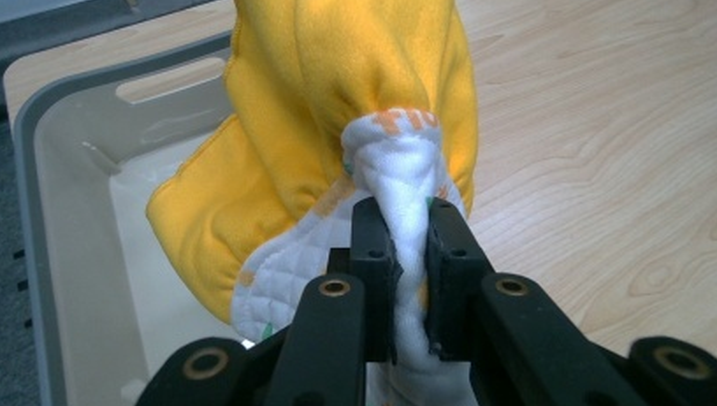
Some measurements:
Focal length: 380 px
how far away is the surface at (696, 62) from the camera in this shot
No need to be exact. Answer: 0.41 meters
Let me check the distance from the surface at (102, 109) to the surface at (441, 294). No need to be exact. Answer: 0.31 meters
Note to self: check how much farther the surface at (478, 94) is from the camera than the surface at (51, 255). No need to be exact. Answer: 0.16 meters
What distance separates the surface at (441, 294) from the camera? No need to be exact. Answer: 0.08 meters
Work out how far the surface at (155, 164) is from the camera's viewpoint. No need to be exact. Answer: 0.33 meters
Could you estimate how far the surface at (173, 106) is from the camera? No need to be exact. Answer: 0.32 meters
how far between the surface at (173, 106) and the surface at (696, 62)
No need to be exact. Answer: 0.53 meters
